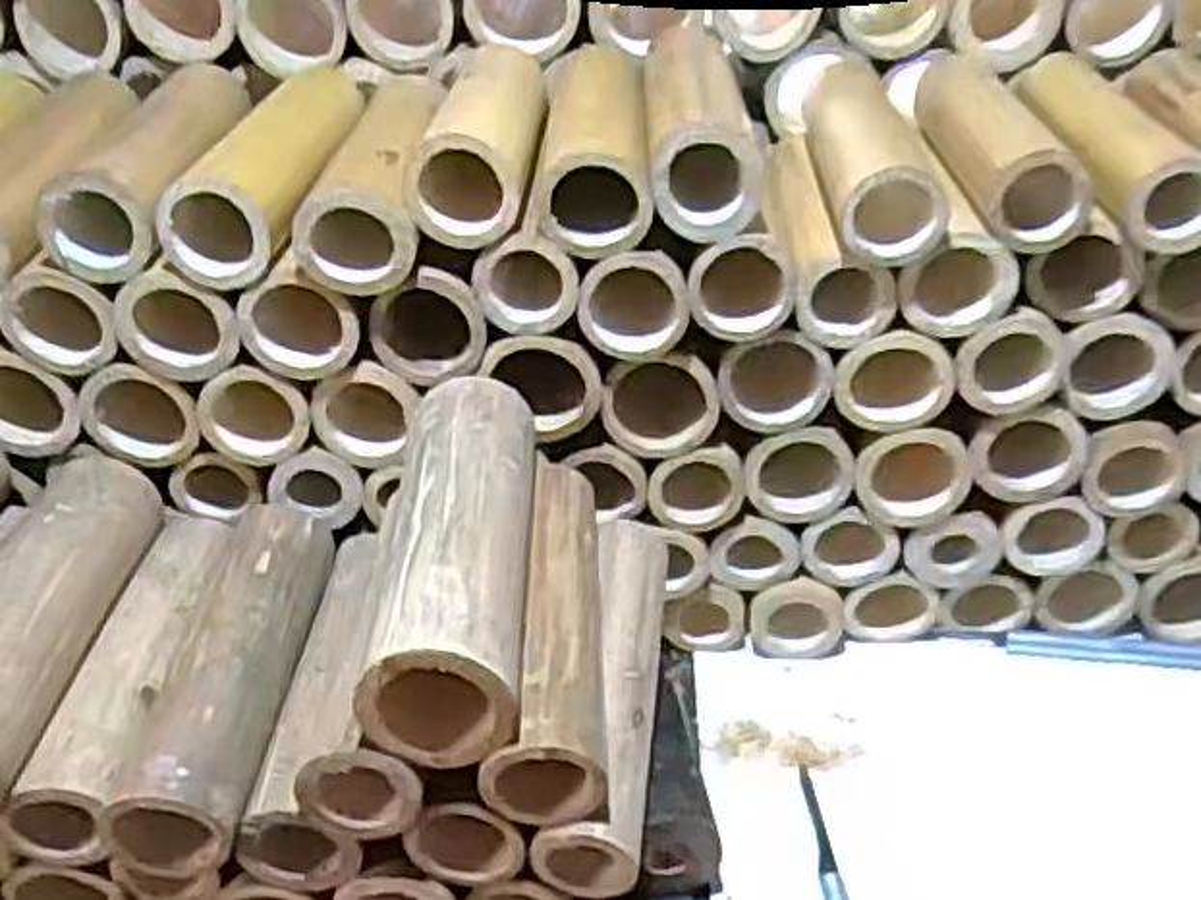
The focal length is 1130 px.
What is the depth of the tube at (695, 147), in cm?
56.1
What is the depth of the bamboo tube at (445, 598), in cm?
47.3
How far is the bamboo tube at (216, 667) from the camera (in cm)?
49.4
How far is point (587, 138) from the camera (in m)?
0.543
